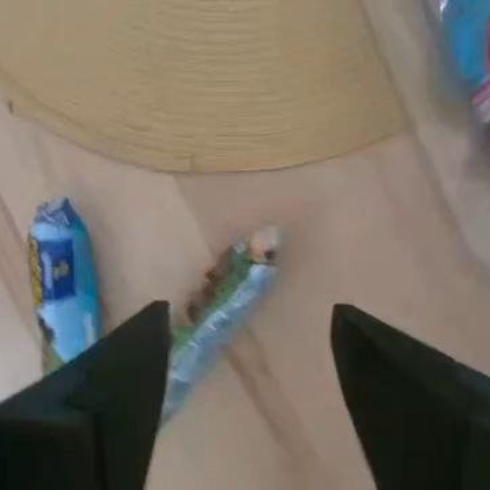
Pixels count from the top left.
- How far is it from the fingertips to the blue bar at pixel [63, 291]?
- 14.1 cm
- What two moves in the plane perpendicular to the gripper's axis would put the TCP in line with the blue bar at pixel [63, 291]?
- 8.8 cm left, then 4.5 cm down
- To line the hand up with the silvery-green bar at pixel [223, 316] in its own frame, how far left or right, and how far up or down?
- 0.7 cm left, then 4.9 cm down
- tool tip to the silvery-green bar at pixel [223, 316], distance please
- 9.8 cm
